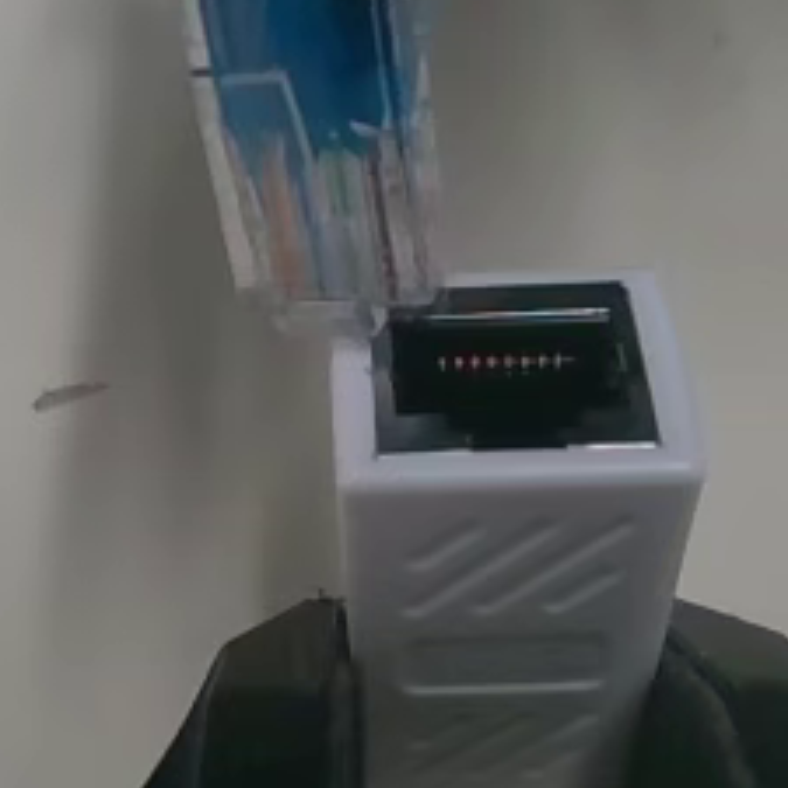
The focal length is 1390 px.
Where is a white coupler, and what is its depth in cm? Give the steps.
Pixel: (509, 534)
Edges: (344, 548), (687, 528)
Apparent size = sqrt((687 - 344)^2 + (548 - 528)^2) = 344 px
True size: about 2.0 cm
Depth = focal length * true size / apparent size = 1390 * 2.0 / 344 = 8.1 cm
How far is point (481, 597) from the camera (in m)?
0.08
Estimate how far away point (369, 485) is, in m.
0.08
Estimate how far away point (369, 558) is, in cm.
8.2
